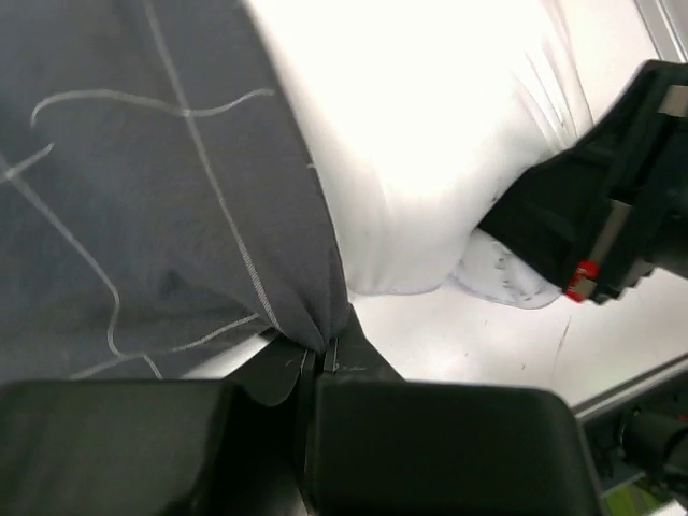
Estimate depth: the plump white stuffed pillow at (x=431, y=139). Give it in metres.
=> Seen from the camera, the plump white stuffed pillow at (x=431, y=139) lies at a depth of 0.211 m.
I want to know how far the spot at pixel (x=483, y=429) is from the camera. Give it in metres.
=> The camera is separated from the spot at pixel (x=483, y=429) by 0.032 m.
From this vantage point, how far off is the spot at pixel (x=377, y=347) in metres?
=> The z-distance from the camera to the spot at pixel (x=377, y=347) is 0.419 m.
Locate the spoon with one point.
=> I'd need a view that shows the spoon, and this one doesn't.
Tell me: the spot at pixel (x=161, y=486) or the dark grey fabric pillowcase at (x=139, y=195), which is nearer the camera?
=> Checking the spot at pixel (x=161, y=486) against the dark grey fabric pillowcase at (x=139, y=195), the one with less depth is the spot at pixel (x=161, y=486).
